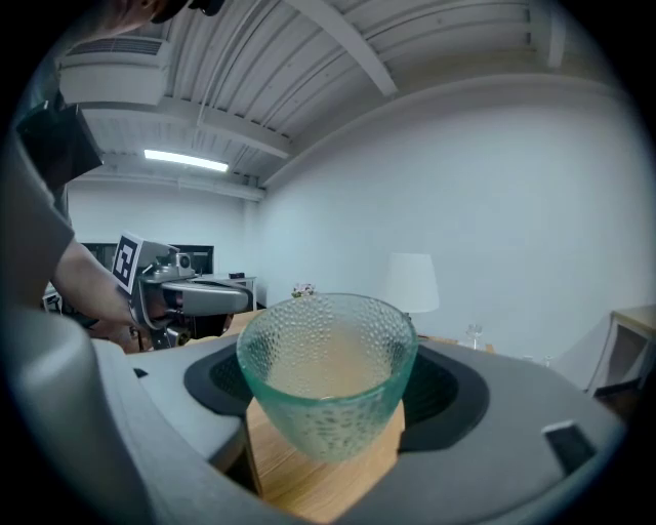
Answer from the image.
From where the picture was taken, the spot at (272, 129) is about 1.49m away.
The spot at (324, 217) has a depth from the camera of 1.46m.
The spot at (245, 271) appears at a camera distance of 2.80m.
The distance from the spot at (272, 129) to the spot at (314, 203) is 1.12m.
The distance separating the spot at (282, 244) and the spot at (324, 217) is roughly 0.81m.
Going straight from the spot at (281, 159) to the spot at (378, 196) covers 1.56m.
